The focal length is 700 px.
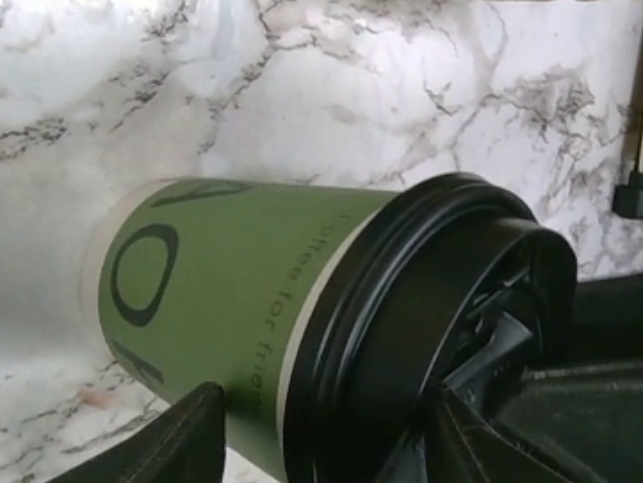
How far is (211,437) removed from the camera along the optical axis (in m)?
0.130

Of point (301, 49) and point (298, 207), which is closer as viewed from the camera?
point (298, 207)

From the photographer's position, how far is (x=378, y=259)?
14.0cm

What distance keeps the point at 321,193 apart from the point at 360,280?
0.145 ft

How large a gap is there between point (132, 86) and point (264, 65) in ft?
0.167

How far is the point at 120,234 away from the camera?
0.203 m

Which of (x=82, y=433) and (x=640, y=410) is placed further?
(x=82, y=433)

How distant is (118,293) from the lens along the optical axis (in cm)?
19.2

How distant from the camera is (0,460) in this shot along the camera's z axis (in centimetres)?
19.5

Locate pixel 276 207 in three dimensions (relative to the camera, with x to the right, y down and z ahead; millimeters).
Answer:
(-11, -8, 174)

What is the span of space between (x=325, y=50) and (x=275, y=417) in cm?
15.7

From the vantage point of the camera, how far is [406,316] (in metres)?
0.136

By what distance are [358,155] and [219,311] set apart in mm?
140

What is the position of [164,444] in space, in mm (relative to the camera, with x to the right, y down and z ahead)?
(-24, 31, 106)

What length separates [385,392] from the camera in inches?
5.22

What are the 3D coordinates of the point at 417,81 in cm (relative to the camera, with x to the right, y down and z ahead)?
(4.1, -6.7, 30.2)

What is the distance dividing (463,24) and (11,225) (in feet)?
0.714

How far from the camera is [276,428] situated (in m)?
0.141

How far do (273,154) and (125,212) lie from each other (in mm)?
62

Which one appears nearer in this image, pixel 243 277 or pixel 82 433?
pixel 243 277

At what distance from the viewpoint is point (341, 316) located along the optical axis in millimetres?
136

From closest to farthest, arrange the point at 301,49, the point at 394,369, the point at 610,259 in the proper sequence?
the point at 394,369 → the point at 301,49 → the point at 610,259

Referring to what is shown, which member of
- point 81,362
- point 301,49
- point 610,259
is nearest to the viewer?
point 81,362
